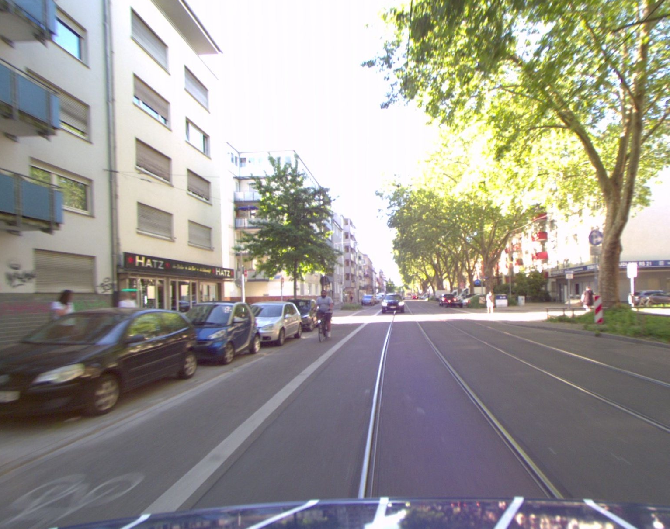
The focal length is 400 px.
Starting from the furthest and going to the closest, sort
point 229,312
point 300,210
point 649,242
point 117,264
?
point 649,242, point 300,210, point 117,264, point 229,312

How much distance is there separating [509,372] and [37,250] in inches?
558

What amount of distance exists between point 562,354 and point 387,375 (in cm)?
528

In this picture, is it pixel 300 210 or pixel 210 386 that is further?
pixel 300 210

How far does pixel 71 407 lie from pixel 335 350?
7.96 m

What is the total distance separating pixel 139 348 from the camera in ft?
21.2

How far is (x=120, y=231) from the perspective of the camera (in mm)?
17359

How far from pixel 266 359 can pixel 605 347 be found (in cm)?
1023

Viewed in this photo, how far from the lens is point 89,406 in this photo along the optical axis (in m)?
5.61

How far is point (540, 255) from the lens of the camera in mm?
53144

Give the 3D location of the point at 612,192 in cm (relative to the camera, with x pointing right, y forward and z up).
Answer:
(1356, 1811, 354)

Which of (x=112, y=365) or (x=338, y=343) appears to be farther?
(x=338, y=343)

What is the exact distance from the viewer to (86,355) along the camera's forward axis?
6164 millimetres

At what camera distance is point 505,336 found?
47.4 feet

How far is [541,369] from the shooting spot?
7.95 metres

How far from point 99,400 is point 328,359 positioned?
19.3ft

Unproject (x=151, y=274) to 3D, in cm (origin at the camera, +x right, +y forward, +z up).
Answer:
(-788, 1867, -52)

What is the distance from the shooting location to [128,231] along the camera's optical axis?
17.8 metres

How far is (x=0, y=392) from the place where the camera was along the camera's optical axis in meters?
5.25

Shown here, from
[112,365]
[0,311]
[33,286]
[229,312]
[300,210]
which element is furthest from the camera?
[300,210]

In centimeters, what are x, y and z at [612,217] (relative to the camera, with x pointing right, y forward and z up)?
(1354, 1799, 230)

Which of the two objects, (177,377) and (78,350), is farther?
(177,377)

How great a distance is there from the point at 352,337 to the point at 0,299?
10797 millimetres
